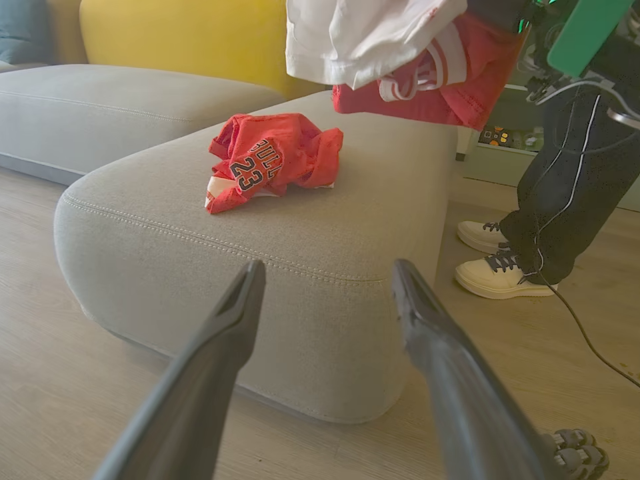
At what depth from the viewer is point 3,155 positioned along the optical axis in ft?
3.53

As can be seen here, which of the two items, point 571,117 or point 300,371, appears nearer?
point 300,371

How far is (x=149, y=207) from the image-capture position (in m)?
0.44

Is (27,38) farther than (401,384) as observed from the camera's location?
Yes

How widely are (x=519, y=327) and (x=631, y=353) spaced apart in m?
0.26

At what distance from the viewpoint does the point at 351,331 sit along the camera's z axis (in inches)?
14.26

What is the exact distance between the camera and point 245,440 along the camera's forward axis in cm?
52.8

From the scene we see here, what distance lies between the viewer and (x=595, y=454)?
34.7cm

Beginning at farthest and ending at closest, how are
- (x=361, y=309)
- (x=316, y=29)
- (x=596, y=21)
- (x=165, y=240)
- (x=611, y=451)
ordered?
(x=611, y=451)
(x=165, y=240)
(x=361, y=309)
(x=316, y=29)
(x=596, y=21)

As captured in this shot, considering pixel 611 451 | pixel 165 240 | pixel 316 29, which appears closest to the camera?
pixel 316 29

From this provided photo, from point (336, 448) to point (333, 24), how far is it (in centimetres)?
57.1

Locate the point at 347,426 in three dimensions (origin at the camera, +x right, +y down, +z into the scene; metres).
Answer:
(0.045, 0.315, 0.555)

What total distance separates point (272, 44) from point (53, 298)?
3.158 feet

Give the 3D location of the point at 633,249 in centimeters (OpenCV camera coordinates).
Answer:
(108.4, 3.5, 104.1)

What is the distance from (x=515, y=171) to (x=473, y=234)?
0.64 m

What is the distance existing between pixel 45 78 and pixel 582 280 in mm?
1781

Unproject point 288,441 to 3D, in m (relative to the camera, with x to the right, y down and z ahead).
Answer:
(-0.051, 0.323, 0.530)

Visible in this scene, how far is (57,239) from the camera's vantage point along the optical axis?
49.1 cm

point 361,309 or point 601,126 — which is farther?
point 601,126

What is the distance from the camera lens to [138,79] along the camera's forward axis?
1.04 meters

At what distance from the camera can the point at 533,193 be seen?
75.2 cm

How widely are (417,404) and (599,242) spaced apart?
3.184ft

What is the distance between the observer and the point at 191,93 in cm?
93.8
